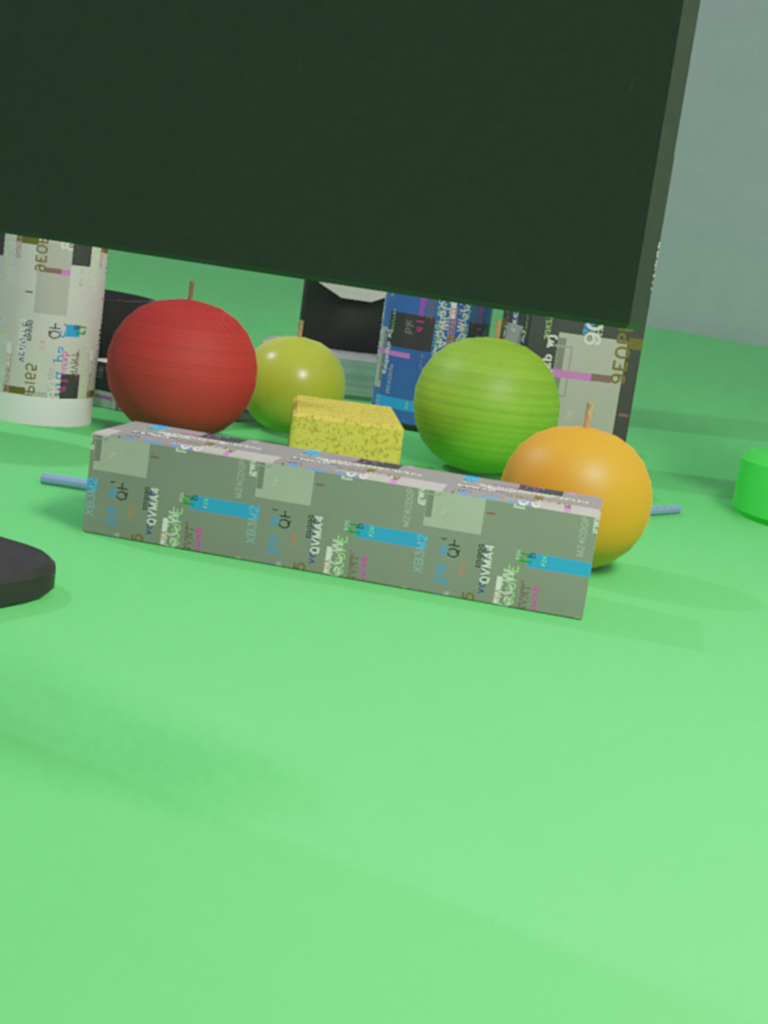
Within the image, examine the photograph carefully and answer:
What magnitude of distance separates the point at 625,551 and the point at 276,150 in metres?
0.314

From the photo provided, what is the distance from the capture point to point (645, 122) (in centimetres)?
23.3

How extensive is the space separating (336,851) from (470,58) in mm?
149

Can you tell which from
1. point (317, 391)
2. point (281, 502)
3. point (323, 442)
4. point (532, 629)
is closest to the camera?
point (532, 629)

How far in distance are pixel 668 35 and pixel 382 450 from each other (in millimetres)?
473

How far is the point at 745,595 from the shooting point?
0.554 m

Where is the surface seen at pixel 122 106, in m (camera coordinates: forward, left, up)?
(0.288, 0.054, 0.084)

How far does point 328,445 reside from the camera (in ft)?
2.284

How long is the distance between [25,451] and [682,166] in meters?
4.515

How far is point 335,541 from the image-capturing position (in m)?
0.485

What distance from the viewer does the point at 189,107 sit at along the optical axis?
0.917ft

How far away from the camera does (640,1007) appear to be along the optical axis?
0.223 m

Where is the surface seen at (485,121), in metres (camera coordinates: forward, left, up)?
(0.248, -0.018, 0.069)

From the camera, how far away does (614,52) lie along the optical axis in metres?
0.235

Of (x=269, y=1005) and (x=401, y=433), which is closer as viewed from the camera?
(x=269, y=1005)

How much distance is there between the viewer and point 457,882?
25.9cm
